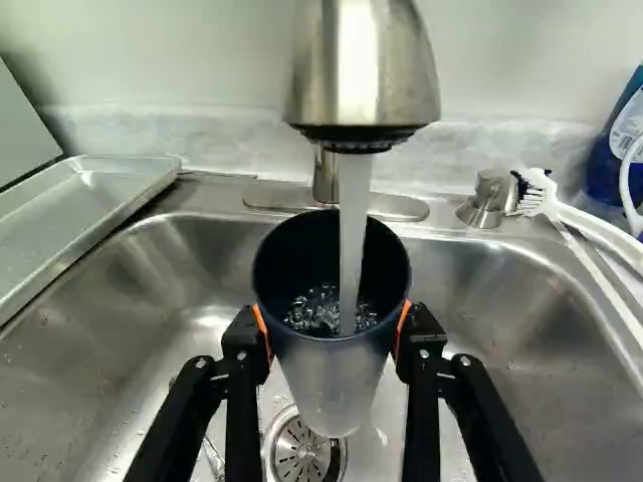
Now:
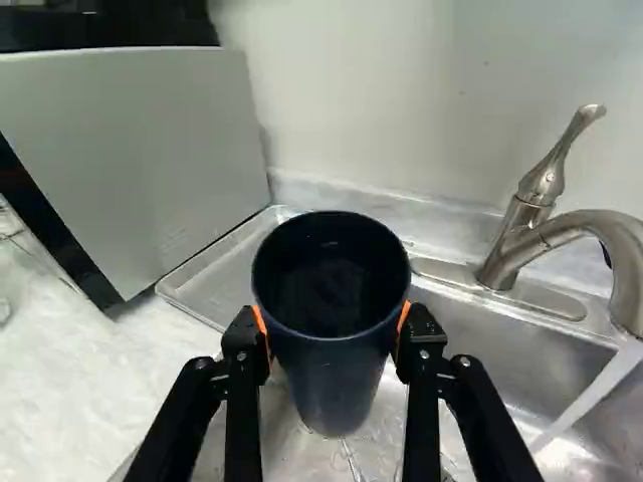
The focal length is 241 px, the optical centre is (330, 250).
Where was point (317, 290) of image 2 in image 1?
moved
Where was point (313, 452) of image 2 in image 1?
hidden
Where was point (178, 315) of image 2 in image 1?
out of view
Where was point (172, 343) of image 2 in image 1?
out of view
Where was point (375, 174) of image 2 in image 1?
[184, 88]
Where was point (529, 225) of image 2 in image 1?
hidden
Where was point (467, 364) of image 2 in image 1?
on the gripper
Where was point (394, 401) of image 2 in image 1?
hidden
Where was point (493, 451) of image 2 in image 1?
on the gripper
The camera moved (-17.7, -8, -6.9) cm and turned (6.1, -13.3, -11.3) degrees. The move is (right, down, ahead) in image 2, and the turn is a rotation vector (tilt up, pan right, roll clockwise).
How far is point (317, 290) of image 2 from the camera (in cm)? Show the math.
Match in image 1: it moved, so can't triangulate
Depth by eye ≈ 17.1 cm
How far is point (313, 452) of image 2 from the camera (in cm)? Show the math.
Match in image 1: hidden, so can't triangulate
Depth by eye ≈ 39.8 cm
